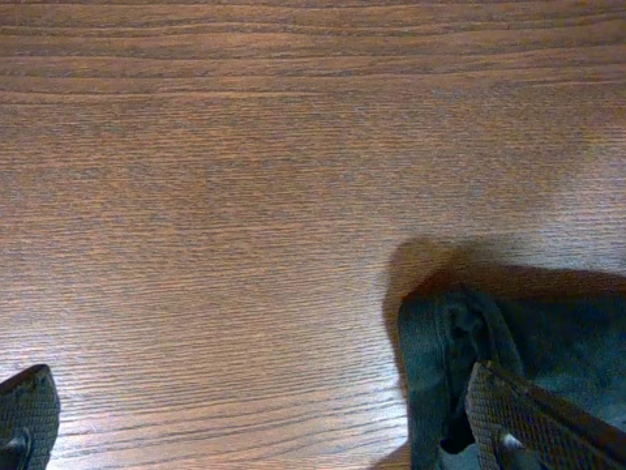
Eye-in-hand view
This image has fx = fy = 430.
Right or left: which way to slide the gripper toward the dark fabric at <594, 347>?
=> right
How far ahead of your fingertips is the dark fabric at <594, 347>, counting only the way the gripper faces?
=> 7.8 centimeters
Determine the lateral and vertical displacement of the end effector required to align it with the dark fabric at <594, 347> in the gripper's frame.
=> right by 14.9 centimeters and down by 5.7 centimeters
